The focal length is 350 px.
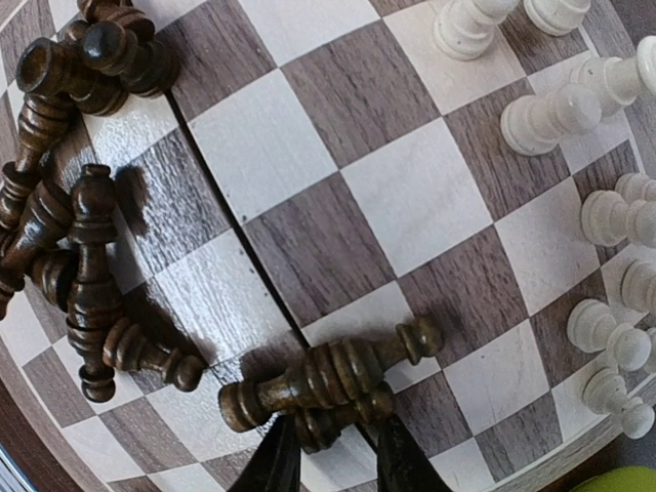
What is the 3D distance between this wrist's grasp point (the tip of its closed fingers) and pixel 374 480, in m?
0.028

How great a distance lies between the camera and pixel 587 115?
0.179 feet

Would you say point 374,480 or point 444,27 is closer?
point 444,27

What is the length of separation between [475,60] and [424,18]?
17 mm

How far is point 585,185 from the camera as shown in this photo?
82mm

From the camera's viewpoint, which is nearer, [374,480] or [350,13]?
[350,13]

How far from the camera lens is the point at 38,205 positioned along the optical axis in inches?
2.69

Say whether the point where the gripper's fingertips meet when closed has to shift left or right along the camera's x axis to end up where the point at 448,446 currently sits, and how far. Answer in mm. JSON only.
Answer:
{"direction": "right", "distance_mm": 35}

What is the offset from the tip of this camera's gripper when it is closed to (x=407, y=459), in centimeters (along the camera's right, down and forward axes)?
(1.5, -0.6, -2.6)

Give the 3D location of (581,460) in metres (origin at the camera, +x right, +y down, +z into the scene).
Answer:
(0.102, 0.089, 0.098)

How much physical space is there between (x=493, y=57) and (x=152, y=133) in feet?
0.309

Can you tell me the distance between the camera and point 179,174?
8.4 centimetres

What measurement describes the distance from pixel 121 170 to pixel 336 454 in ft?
0.348

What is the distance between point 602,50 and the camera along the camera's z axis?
76mm

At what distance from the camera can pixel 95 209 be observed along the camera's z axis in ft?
0.240

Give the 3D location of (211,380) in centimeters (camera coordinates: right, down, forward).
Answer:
(-3.6, 4.0, 9.3)

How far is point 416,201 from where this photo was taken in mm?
84

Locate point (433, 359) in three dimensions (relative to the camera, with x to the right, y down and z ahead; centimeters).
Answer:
(2.8, 3.2, 9.0)

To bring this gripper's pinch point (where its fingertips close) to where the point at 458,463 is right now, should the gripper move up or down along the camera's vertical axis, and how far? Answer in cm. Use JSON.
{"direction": "down", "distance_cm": 2.0}

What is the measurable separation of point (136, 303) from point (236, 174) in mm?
48

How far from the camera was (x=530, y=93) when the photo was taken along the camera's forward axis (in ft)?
0.260

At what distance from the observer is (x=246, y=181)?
3.30 inches

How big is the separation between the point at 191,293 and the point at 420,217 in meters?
0.064

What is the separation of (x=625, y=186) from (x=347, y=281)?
8.8cm
